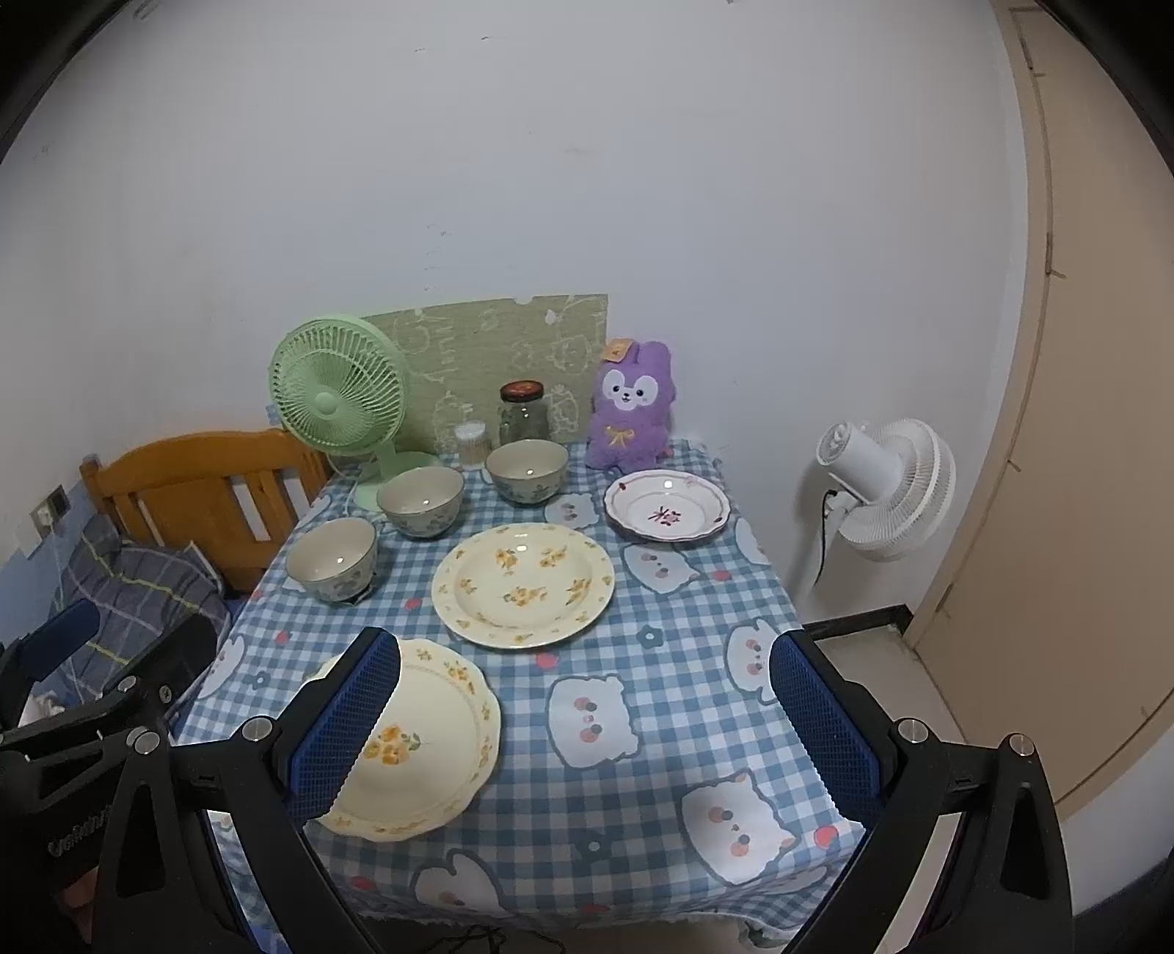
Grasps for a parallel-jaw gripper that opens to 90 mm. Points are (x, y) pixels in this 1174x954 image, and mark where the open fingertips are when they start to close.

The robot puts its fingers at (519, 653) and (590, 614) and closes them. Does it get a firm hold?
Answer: No

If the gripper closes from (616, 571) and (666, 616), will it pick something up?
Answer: No

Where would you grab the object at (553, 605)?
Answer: [[539, 602], [576, 652]]

